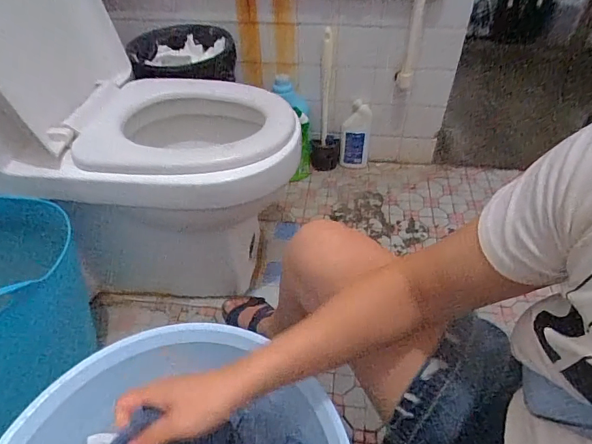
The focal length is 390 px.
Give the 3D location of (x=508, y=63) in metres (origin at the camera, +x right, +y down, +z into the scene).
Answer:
(1.246, -0.931, 2.300)

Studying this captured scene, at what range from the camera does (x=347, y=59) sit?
3.627 feet

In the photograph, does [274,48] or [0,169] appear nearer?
[0,169]

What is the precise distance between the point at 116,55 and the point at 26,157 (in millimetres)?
362

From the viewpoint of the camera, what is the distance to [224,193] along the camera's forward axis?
663mm

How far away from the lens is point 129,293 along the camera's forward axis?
978mm

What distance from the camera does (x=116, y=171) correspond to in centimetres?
66.1

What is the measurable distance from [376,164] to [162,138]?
0.708 meters

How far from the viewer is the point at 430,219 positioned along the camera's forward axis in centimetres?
114.0

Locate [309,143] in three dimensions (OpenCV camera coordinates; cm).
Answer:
(4.4, -24.9, 124.4)

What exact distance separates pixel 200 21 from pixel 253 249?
68.2cm

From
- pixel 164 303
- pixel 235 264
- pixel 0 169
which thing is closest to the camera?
pixel 0 169

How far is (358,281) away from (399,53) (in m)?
0.892

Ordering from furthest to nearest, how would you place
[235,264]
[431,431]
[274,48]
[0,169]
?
[274,48] > [235,264] > [0,169] > [431,431]

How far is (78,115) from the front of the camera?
2.345ft

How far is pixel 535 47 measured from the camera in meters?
2.222

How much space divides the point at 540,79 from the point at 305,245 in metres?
2.417

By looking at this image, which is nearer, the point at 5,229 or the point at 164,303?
the point at 5,229

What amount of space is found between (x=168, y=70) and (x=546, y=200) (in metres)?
0.930

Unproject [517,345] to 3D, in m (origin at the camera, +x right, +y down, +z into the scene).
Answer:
(0.193, 0.107, 0.342)

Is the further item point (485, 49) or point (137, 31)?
point (485, 49)

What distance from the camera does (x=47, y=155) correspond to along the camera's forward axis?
66.4cm

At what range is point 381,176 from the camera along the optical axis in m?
1.298
